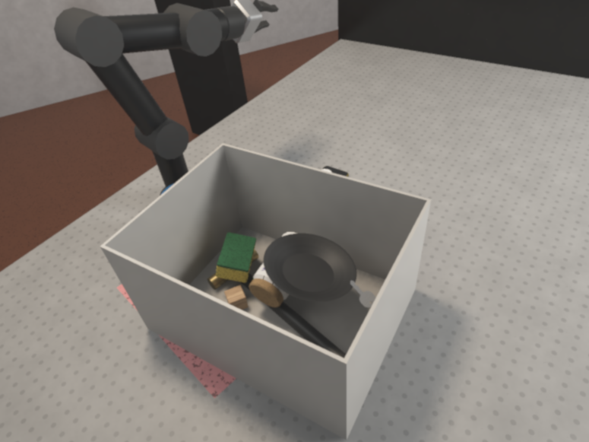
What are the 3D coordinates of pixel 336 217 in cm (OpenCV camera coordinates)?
(7.6, -0.6, 76.2)

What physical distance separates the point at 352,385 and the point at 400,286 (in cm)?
16.8

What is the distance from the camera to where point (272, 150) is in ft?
3.824

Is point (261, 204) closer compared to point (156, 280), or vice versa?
point (156, 280)

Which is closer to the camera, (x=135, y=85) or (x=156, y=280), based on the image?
(x=156, y=280)

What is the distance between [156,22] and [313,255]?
1.640ft

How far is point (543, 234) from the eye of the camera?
0.854m

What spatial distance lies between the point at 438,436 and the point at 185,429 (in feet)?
1.219

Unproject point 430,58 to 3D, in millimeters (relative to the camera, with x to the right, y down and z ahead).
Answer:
(492, -585, 1511)

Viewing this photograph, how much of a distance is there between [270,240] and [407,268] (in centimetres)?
35.3

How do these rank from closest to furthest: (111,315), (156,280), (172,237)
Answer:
1. (156,280)
2. (172,237)
3. (111,315)

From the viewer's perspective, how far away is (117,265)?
0.635 metres

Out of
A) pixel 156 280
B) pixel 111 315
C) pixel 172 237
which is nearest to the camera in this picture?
pixel 156 280

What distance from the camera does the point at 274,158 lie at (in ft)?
2.452

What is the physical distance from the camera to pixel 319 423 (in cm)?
61.6

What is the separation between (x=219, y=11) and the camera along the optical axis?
0.825 metres

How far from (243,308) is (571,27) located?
1.277m

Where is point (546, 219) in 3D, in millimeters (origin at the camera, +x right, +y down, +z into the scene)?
(532, -3, 885)

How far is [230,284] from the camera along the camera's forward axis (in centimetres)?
82.4

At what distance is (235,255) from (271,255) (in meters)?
0.106

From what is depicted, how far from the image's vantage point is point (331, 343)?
2.255 ft

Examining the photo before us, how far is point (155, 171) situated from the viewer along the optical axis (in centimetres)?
113.8
